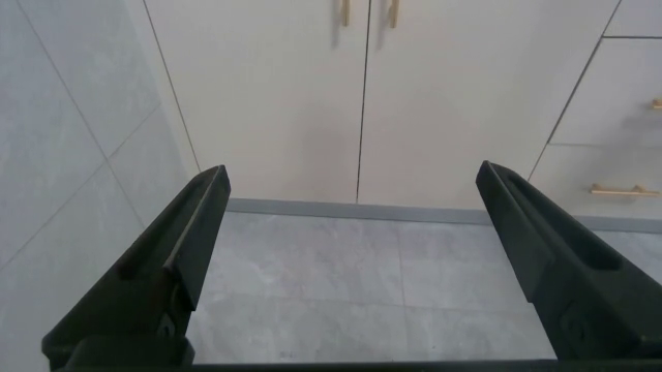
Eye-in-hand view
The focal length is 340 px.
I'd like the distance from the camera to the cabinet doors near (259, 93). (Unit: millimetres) 689 millimetres
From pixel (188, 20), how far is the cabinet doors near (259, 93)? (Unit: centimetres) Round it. 18 centimetres
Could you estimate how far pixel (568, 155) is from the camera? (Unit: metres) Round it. 0.74 metres
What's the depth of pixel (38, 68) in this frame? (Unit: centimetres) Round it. 44 centimetres
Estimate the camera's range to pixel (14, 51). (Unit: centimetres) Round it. 41 centimetres
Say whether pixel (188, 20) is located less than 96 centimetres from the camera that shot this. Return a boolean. true
